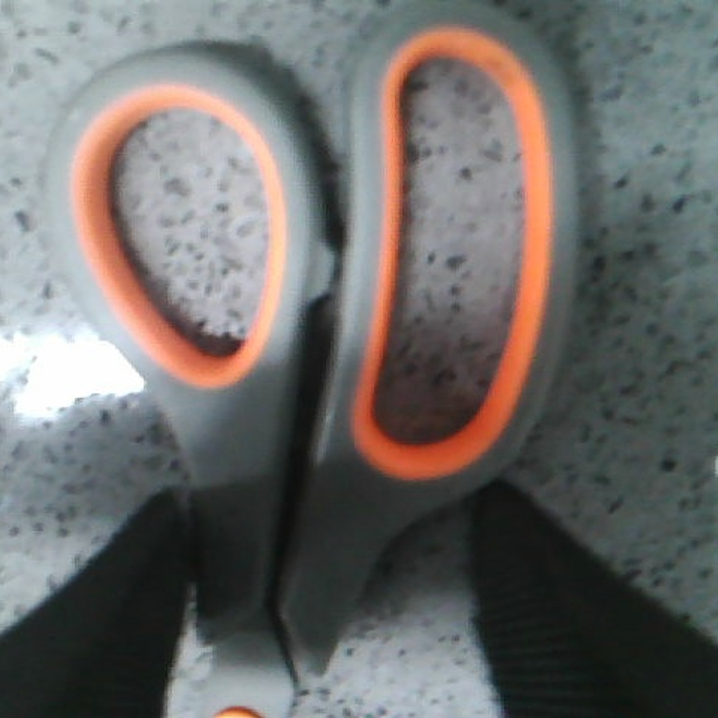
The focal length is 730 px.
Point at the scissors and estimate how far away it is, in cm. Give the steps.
Location: (292, 531)
Edge pixels: (160, 401), (571, 272)
Apparent span = √((571 − 160)² + (401 − 272)²) = 431 px
Physical span ≈ 6.4 cm
Distance = focal length × physical span / apparent span = 730 × 6.4 / 431 = 10.8 cm
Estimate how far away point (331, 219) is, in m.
0.11
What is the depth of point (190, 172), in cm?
11.4
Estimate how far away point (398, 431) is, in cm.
12.1
